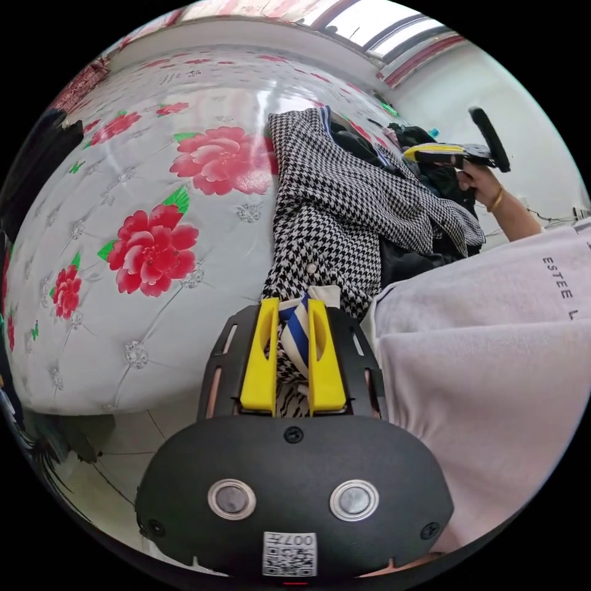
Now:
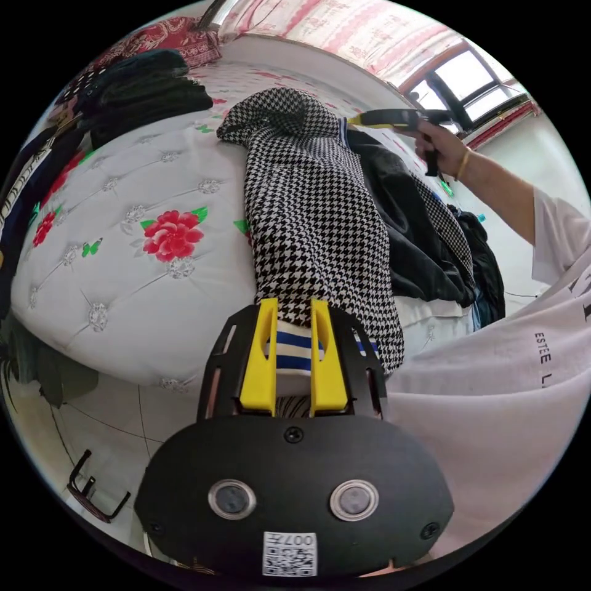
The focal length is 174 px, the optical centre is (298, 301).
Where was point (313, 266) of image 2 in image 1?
moved
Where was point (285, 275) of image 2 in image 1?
moved
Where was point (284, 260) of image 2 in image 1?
moved
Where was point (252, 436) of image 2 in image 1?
on the gripper
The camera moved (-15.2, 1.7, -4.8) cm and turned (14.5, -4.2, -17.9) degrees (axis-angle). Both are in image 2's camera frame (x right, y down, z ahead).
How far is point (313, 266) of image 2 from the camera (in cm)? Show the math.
Same point in image 1: it moved, so can't triangulate
Depth ≈ 18.6 cm
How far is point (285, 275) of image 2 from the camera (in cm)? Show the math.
Same point in image 1: it moved, so can't triangulate
Depth ≈ 18.8 cm
